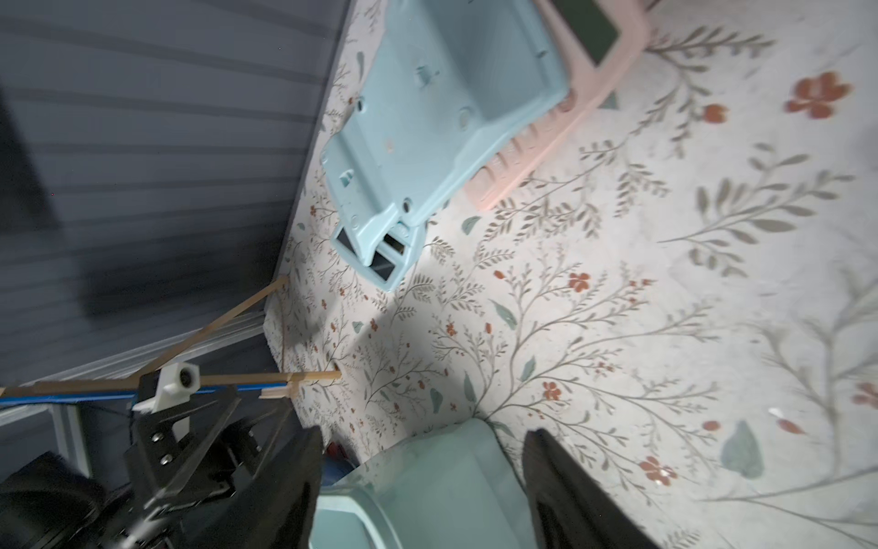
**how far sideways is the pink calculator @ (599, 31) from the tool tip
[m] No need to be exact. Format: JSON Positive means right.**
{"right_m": 0.08}

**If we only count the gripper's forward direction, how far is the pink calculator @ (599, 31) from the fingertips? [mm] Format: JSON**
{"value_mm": 118}

